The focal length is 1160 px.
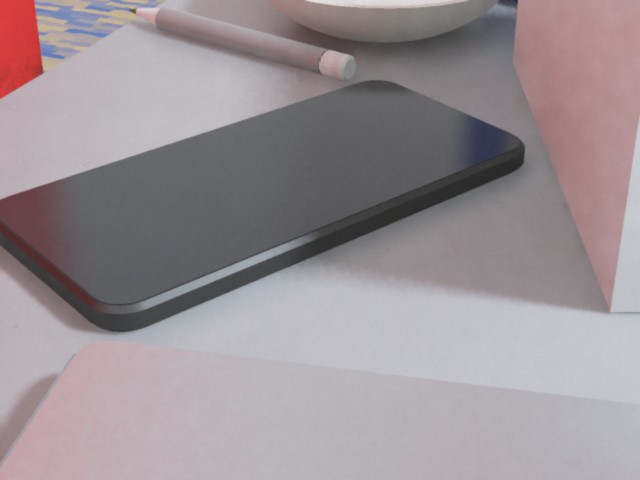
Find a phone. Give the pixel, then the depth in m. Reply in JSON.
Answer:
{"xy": [247, 200], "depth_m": 0.342}

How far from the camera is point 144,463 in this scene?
23.6cm

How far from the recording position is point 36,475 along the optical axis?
0.765 ft

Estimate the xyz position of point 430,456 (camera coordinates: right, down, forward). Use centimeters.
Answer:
(2.3, 4.4, 23.8)

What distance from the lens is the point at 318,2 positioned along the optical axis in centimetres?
44.5

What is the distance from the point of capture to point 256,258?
1.034 ft

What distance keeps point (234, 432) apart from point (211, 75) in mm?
230

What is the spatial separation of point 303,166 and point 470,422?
0.14 m

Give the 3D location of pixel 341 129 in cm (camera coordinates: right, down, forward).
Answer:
(0.7, -3.7, 38.6)

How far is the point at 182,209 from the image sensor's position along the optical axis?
33.8 centimetres

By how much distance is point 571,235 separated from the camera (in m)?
0.34

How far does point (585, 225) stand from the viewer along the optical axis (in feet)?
1.09

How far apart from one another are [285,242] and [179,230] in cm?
3.1

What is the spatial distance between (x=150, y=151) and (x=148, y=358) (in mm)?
118

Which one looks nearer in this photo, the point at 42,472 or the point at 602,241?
the point at 42,472

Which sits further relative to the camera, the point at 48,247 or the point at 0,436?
the point at 48,247

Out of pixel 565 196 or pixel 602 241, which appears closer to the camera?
pixel 602 241

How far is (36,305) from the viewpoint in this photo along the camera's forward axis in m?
0.31
